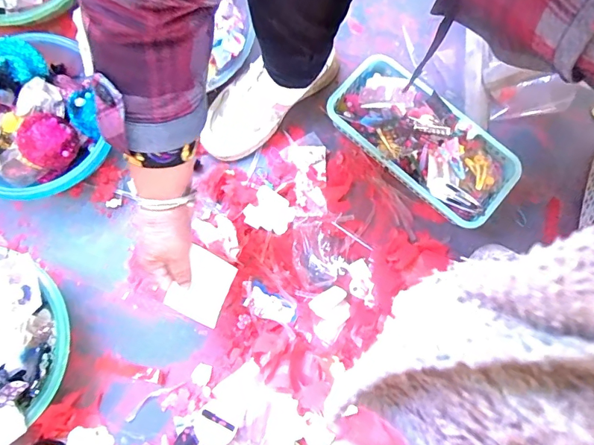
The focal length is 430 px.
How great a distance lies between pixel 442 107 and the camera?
0.590 meters

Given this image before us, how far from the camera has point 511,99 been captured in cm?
66.4

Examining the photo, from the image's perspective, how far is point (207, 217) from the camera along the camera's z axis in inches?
23.70

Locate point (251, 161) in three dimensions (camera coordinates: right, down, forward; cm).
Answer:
(-6.6, -8.9, 63.2)

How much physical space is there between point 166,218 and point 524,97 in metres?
0.562

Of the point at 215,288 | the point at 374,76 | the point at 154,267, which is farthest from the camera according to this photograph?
the point at 374,76

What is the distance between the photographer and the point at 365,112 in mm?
620

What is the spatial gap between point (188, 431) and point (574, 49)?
54.8 centimetres

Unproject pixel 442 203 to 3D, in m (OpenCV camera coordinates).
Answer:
(0.193, -0.026, 0.575)

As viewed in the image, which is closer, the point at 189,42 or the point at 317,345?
the point at 189,42

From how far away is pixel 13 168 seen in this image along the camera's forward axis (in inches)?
23.58

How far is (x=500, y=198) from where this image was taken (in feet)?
1.899

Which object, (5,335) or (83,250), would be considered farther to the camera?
(83,250)

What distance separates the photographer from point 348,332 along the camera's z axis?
1.856 feet

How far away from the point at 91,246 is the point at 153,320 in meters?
0.140

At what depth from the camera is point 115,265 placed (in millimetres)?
603

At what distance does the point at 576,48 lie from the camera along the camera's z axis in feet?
0.612

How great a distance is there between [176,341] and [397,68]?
0.490 m

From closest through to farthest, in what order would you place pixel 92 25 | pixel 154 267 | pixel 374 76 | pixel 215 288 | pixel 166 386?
pixel 92 25
pixel 154 267
pixel 215 288
pixel 166 386
pixel 374 76

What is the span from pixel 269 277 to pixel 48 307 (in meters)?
0.271

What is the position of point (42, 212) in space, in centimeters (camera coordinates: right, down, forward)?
(-35.8, -1.5, 61.3)

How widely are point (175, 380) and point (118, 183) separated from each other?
284mm
